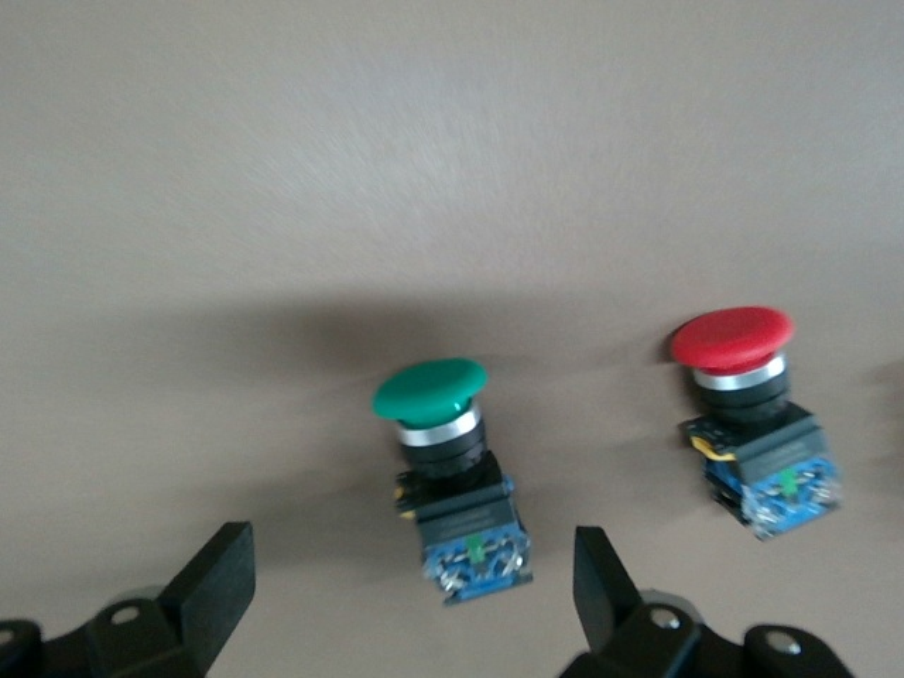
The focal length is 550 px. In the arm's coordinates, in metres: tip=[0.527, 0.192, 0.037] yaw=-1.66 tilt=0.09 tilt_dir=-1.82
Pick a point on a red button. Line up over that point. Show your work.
Red button: at (747, 418)
Going straight down, the gripper lands at: (417, 513)
Error right in the image ≈ 0.116 m
Error up in the image ≈ 0.027 m
Image right, in the arm's axes = (cos(yaw), sin(yaw)) = (cos(-1.66), sin(-1.66)) = (-0.089, -0.996)
Image up, in the arm's axes = (-sin(yaw), cos(yaw)) = (0.996, -0.089)
Move = error right × image right + error up × image up = 0.116 × (-0.089, -0.996) + 0.027 × (0.996, -0.089) = (0.017, -0.118) m
Goal = tip + move = (0.527, 0.192) + (0.017, -0.118) = (0.544, 0.074) m
Distance to move = √(0.017² + (-0.118)²) = 0.119 m
Lined up before the move (within 0.02 m)? 0.119 ≥ 0.02, so no
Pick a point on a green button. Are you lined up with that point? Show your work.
Green button: at (449, 473)
Going straight down, the gripper lands at: (417, 513)
Error right in the image ≈ 0.011 m
Error up in the image ≈ 0.013 m
Image right, in the arm's axes = (cos(yaw), sin(yaw)) = (cos(-1.66), sin(-1.66)) = (-0.089, -0.996)
Image up, in the arm's axes = (-sin(yaw), cos(yaw)) = (0.996, -0.089)
Move = error right × image right + error up × image up = 0.011 × (-0.089, -0.996) + 0.013 × (0.996, -0.089) = (0.012, -0.012) m
Goal = tip + move = (0.527, 0.192) + (0.012, -0.012) = (0.539, 0.180) m
Distance to move = √(0.012² + (-0.012)²) = 0.017 m
Lined up (within 0.02 m)? 0.017 < 0.02, so yes
